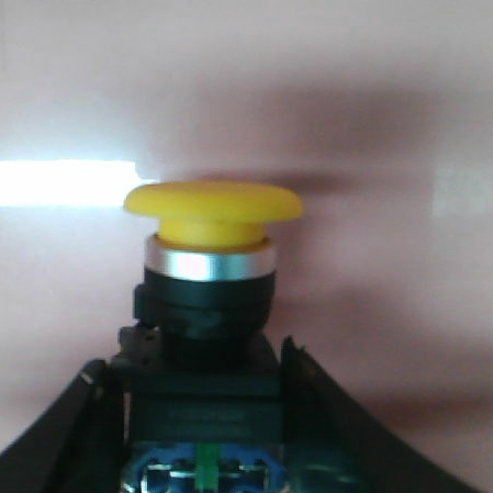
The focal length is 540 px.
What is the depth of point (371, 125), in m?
0.15
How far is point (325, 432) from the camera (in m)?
0.08
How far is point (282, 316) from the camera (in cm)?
16.5
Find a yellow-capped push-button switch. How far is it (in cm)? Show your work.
Pixel: (212, 216)
Endpoints: (148, 215), (299, 215)
Size in pixels = 299 - 148 = 151 px
True size ~ 3.0 cm
Depth = focal length * true size / size in pixels = 540 * 3.0 / 151 = 10.7 cm
